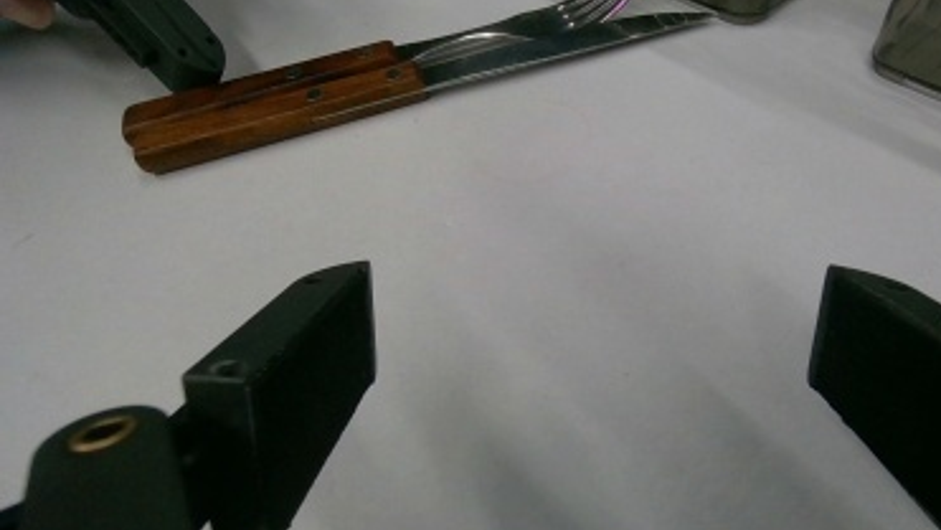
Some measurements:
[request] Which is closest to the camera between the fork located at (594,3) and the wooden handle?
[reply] The wooden handle.
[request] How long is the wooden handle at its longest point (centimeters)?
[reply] 9.7 cm.
